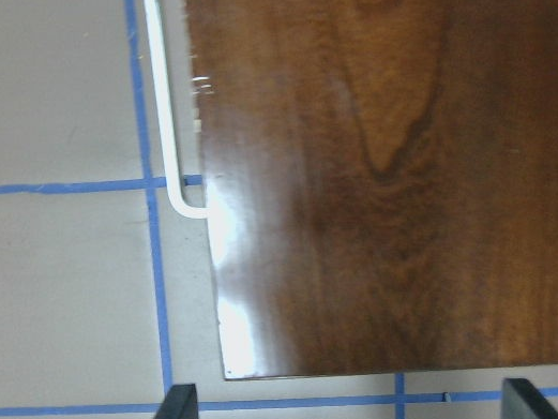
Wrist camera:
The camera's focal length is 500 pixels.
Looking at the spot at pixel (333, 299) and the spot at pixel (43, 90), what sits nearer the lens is the spot at pixel (333, 299).
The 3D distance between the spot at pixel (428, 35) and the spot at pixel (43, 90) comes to 383 mm.
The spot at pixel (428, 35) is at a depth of 270 mm.
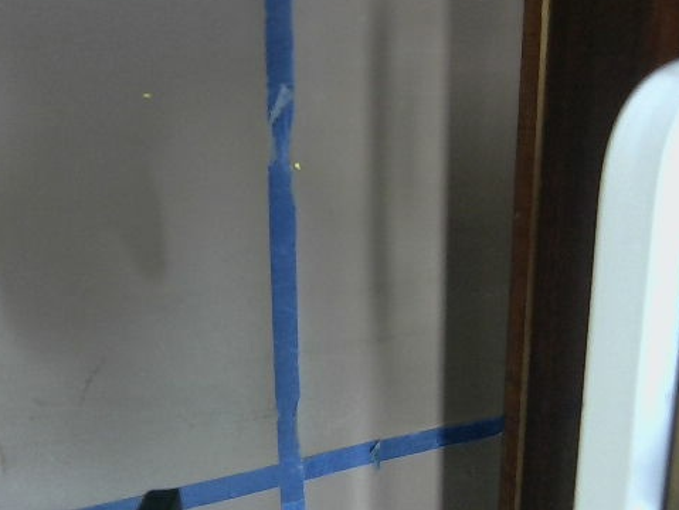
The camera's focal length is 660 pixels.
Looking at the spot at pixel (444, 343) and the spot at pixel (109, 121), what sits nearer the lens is the spot at pixel (109, 121).
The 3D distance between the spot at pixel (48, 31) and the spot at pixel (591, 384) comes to 183 mm.
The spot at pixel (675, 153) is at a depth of 140 mm.
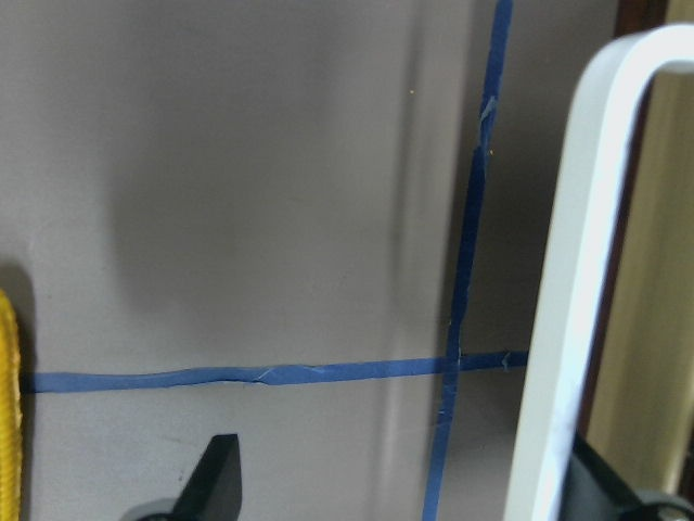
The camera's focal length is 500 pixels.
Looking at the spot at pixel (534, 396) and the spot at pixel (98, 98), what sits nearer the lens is the spot at pixel (534, 396).
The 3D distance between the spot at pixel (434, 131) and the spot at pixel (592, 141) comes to 145 mm.
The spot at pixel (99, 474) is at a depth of 248 mm.
